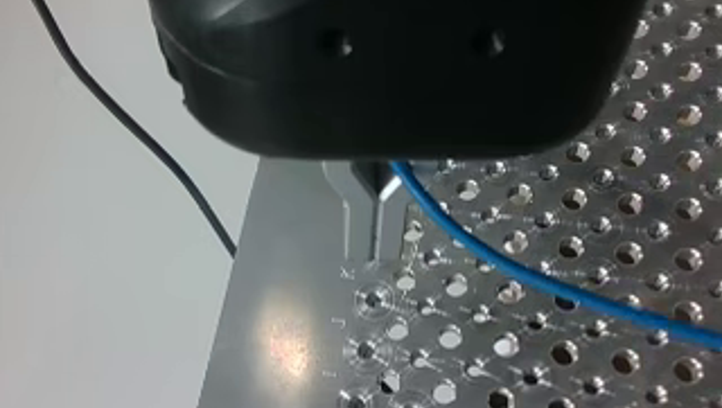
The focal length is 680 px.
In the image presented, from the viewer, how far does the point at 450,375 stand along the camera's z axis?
254mm

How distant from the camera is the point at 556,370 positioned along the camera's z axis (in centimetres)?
24.9

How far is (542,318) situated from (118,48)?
0.94 meters

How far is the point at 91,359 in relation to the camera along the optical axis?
32.88 inches

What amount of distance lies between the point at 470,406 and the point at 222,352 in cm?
9.8

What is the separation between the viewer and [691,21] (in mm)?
294

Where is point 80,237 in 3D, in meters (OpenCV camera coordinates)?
(-0.378, 0.046, 0.905)

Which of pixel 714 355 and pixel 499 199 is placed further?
pixel 499 199

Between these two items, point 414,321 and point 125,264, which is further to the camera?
point 125,264

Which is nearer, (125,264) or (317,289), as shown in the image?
(317,289)

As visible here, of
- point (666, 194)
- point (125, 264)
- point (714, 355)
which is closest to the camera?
point (714, 355)

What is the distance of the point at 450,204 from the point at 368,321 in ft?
0.19

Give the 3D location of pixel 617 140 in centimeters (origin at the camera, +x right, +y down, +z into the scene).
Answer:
(10.1, -2.5, 27.8)

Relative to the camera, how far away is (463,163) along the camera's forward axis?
28.6 centimetres

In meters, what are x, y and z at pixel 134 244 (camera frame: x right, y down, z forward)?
(-0.297, 0.053, 0.884)

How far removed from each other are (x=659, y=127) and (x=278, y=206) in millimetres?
156

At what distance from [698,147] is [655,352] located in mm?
83

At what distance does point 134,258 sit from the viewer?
87.7 cm

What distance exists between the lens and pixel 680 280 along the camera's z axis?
0.834 ft

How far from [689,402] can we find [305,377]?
0.13 metres

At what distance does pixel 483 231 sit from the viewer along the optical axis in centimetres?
27.3

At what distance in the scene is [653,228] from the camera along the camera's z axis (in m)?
0.26

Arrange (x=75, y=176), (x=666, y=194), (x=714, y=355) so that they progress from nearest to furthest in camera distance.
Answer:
1. (x=714, y=355)
2. (x=666, y=194)
3. (x=75, y=176)
